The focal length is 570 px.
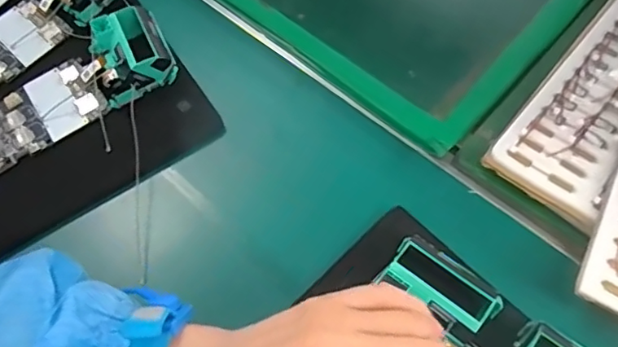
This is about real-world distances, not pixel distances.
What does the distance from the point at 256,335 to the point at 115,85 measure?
24.7cm

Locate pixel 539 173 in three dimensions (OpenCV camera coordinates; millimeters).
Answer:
(157, -1, 421)

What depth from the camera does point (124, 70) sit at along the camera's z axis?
44.0 cm

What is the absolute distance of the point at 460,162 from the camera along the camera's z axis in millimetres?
445

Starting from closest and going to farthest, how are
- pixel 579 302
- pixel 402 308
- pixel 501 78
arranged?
pixel 402 308
pixel 579 302
pixel 501 78

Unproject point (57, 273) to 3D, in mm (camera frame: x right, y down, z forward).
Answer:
(-149, 59, 324)

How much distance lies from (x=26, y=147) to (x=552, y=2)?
1.494 feet

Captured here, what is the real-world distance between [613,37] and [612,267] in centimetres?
19.4

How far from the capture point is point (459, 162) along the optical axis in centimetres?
44.5

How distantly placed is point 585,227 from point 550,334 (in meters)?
0.084

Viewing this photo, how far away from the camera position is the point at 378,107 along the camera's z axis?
0.471 m

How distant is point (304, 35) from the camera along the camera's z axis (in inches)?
19.67

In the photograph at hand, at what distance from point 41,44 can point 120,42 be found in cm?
9.2

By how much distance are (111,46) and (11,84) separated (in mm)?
96

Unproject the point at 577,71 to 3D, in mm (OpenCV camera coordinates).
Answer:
(199, -78, 457)

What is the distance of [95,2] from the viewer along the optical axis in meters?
0.482

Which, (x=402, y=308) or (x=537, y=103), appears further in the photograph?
(x=537, y=103)

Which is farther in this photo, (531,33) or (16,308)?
(531,33)

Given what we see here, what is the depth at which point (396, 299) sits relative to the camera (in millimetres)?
288

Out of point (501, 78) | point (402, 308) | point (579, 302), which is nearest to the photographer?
point (402, 308)

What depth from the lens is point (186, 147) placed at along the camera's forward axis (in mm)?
454

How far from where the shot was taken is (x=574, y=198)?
41.2cm

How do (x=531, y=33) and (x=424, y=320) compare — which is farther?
(x=531, y=33)
